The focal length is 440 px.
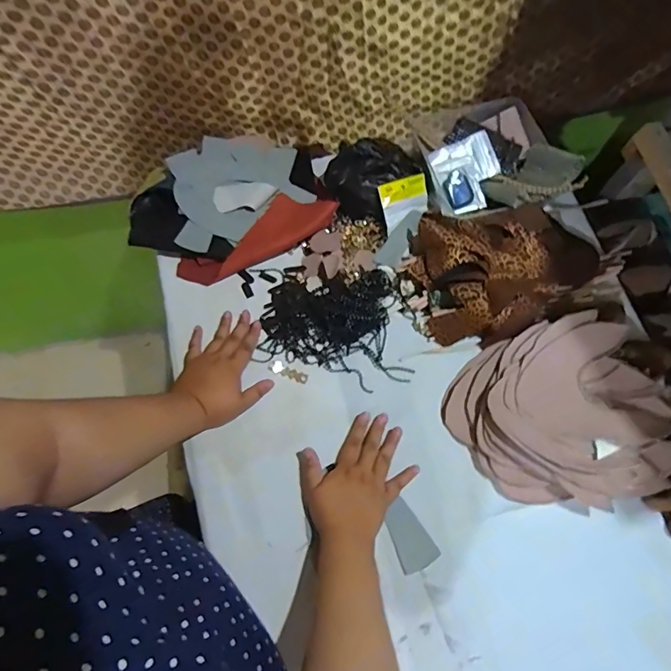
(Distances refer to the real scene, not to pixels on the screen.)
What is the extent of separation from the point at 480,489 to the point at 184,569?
37.6 cm

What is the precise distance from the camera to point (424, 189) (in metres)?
0.683

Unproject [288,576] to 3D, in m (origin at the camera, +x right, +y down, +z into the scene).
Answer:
(-0.058, 0.299, 0.541)

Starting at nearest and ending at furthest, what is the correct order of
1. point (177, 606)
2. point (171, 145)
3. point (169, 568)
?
point (177, 606)
point (169, 568)
point (171, 145)

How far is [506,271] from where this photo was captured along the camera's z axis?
0.621 metres

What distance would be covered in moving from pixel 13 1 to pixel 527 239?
717 mm

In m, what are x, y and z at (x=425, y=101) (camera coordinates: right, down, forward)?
(0.161, -0.421, 0.805)

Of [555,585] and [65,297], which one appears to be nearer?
[555,585]

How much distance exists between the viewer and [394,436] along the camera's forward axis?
600 mm

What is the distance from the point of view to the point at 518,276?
2.025ft

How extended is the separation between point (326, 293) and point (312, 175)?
8.69 inches

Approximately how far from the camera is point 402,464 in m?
0.596

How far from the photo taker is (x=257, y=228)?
69.4 cm

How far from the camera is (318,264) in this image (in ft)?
2.252

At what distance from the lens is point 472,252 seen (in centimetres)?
63.3

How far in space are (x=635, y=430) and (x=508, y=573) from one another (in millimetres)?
238

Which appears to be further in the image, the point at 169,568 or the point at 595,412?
the point at 595,412

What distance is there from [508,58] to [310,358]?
613 millimetres

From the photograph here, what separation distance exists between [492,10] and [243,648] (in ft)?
2.863

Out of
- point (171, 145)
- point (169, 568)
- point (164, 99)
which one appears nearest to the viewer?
point (169, 568)

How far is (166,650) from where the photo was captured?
0.869 ft

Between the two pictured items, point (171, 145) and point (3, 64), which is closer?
point (3, 64)

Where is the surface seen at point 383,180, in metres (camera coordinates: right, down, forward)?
(0.071, -0.231, 0.664)
